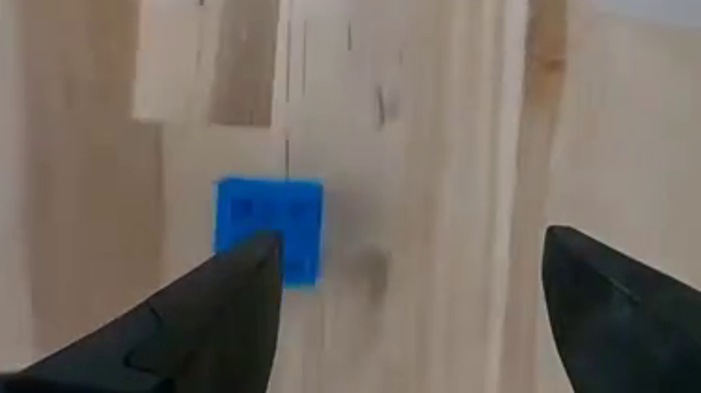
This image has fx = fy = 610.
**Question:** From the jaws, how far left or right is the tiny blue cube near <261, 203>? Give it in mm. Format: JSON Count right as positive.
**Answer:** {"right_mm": -43}

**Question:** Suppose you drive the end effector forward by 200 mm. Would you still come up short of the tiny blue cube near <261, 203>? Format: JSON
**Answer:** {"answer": false}

